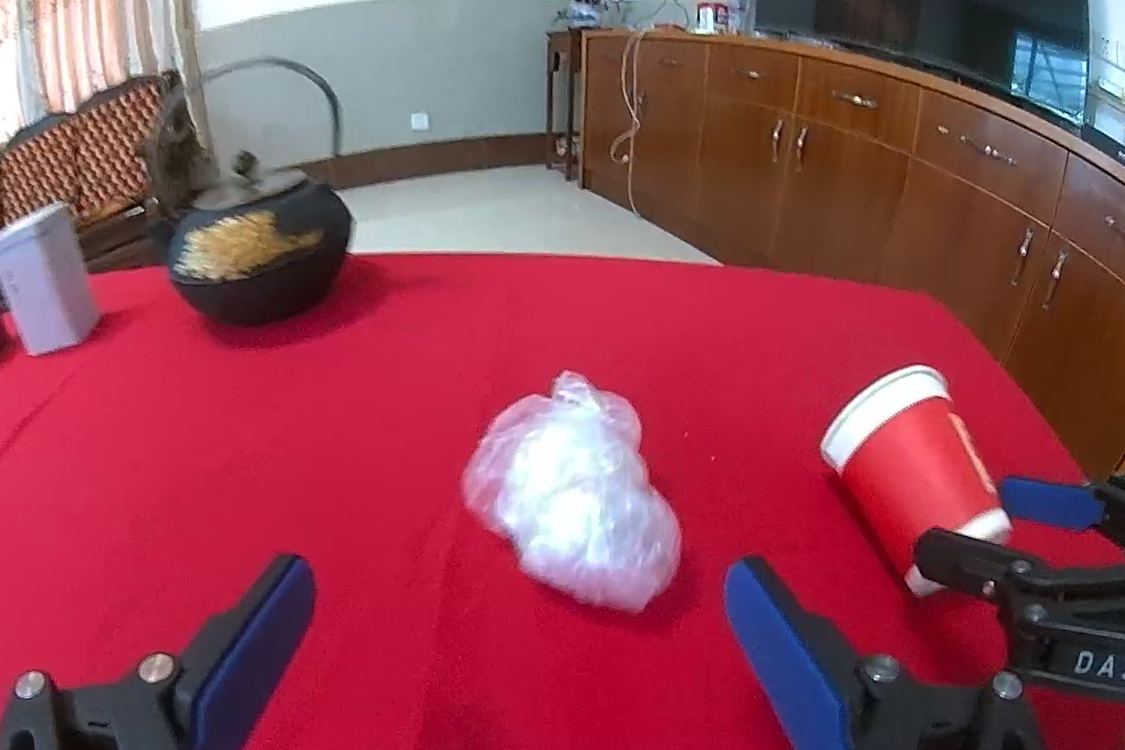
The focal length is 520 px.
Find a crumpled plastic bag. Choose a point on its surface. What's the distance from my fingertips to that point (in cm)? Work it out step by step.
Where the fingertips would meet: pixel (513, 550), depth: about 13.1 cm
Crumpled plastic bag: pixel (573, 498), depth: about 16.3 cm
Forward = object depth - fingertip depth = 16.3 - 13.1 = 3.2 cm
Right of the fingertips: about 1.9 cm
Down from the fingertips: about -0.8 cm
Distance = sqrt(forward^2 + right^2 + down^2) = sqrt(3.2^2 + 1.9^2 + (-0.8)^2) = 3.8 cm
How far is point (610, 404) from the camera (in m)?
0.197
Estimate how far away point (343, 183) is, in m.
2.273
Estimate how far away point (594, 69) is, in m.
1.777
